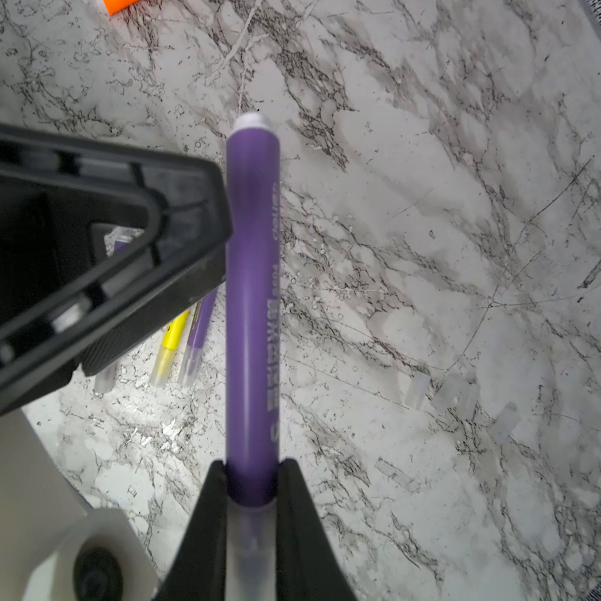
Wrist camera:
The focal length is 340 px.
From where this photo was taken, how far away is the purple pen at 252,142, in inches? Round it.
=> Looks like 4 inches.
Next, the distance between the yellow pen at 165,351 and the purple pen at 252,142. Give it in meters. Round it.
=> That's roughly 0.25 meters.
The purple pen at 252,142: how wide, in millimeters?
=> It's about 14 millimeters across.
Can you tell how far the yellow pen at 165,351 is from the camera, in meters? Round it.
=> Depth: 0.31 meters.
